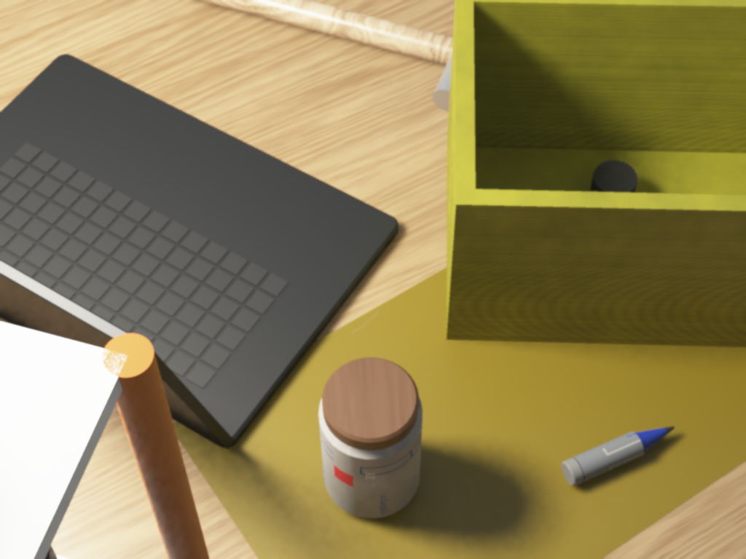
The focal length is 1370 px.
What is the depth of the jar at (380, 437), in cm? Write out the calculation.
Physical span ≈ 6.5 cm
Endpoints: (320, 437), (421, 437)
Span in pixels = 421 - 320 = 101 px
Depth = focal length × physical span / span in pixels = 1370 × 6.5 / 101 = 88.2 cm
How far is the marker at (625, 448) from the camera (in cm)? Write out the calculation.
Physical span ≈ 9.0 cm
Endpoints: (564, 475), (674, 427)
Span in pixels = √((674 - 564)² + (475 - 427)²) = 120 px
Depth = focal length × physical span / span in pixels = 1370 × 9.0 / 120 = 102.8 cm
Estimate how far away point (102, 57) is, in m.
1.210
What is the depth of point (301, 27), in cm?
122.9
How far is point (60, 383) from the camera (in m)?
0.479
